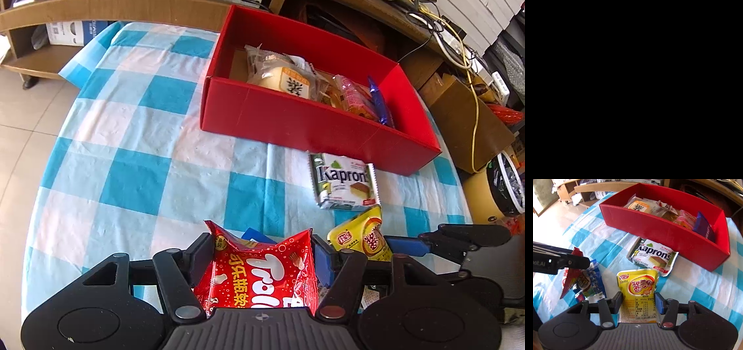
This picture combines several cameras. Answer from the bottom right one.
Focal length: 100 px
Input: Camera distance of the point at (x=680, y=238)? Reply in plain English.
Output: I'd say 16.1 centimeters.
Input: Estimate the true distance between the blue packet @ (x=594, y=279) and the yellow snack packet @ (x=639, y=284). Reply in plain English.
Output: Around 9.2 centimeters, point to point.
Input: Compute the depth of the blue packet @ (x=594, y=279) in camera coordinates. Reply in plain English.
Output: Approximately 17.6 centimeters.
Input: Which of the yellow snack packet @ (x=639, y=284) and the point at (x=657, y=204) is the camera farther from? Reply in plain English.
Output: The point at (x=657, y=204) lies farther out.
